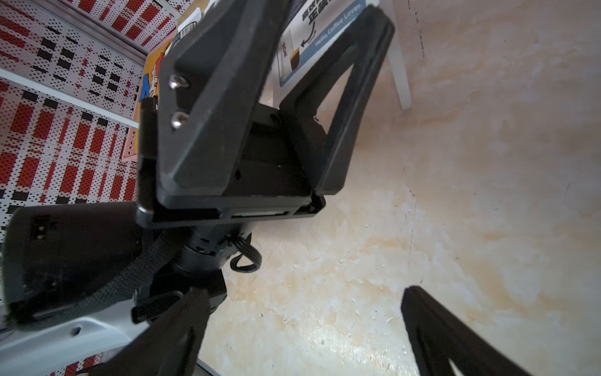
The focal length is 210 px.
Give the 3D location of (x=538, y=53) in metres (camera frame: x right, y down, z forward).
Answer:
(0.244, -0.127, 0.217)

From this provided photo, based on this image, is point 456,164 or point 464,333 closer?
point 464,333

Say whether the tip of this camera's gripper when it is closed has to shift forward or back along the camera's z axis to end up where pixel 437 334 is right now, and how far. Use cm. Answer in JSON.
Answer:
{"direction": "back", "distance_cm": 1.9}

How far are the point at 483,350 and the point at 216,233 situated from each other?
0.463 feet

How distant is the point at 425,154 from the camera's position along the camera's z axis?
256 millimetres

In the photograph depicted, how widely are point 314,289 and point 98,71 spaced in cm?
84.3

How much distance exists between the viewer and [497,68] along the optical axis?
234mm

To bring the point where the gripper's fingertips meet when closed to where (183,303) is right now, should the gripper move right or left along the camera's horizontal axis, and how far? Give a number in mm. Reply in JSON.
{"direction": "left", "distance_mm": 49}

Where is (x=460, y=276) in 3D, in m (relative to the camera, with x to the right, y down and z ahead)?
(0.162, 0.087, 0.215)

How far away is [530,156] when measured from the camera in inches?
8.06

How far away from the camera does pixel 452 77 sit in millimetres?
257

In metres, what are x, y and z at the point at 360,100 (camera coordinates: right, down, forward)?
(0.027, -0.036, 0.097)

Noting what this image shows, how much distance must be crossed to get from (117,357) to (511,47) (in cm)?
38.0

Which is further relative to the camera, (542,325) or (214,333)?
(214,333)

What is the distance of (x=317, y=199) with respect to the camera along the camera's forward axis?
13.6 centimetres

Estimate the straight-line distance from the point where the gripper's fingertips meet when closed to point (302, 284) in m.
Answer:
0.230

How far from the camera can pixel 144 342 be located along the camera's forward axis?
6.7 centimetres

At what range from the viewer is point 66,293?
0.114 metres

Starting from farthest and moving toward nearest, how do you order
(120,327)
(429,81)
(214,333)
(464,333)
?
1. (214,333)
2. (429,81)
3. (120,327)
4. (464,333)

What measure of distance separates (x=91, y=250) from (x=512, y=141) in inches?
14.01

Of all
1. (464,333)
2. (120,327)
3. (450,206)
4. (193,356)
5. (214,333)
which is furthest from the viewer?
(214,333)

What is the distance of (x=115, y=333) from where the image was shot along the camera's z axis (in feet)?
0.566

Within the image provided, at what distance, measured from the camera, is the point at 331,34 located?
135 millimetres

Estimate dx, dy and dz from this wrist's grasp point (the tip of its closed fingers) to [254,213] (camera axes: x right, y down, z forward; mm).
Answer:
(-26, -36, 18)

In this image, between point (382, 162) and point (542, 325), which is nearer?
point (542, 325)

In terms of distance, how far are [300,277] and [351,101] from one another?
271 mm

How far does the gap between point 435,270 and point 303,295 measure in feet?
0.567
